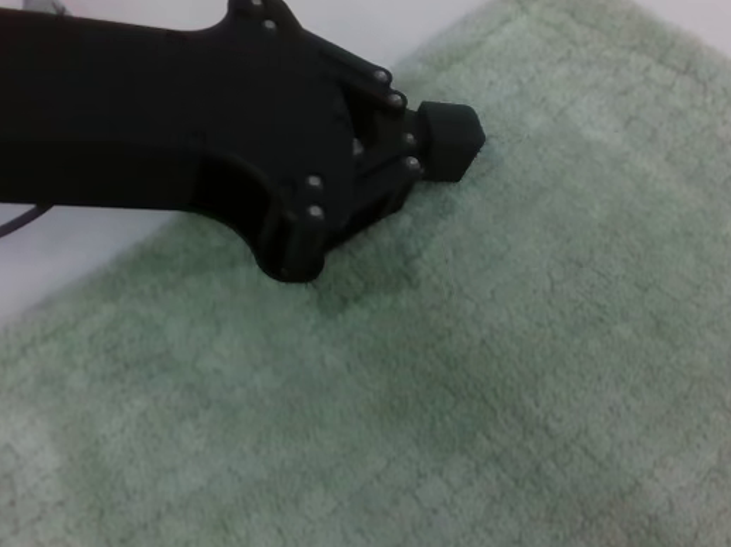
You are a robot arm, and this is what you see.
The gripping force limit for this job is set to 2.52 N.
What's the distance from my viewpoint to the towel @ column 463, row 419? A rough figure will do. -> Around 23 cm.
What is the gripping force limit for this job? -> The gripping force limit is 2.52 N.
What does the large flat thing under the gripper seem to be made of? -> Soft, fuzzy fabric
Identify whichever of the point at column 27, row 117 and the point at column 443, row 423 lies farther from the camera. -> The point at column 443, row 423.
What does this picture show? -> It shows a black robotic gripper over a pale green, fuzzy cloth lying on a whitish surface.
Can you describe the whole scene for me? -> A black robotic gripper reaches in from the left, with its jaws together near the top middle of the view. Beneath it is a pale green, fuzzy cloth that fills most of the picture. A whitish surface shows around the cloth at the upper left and in the top right corner.
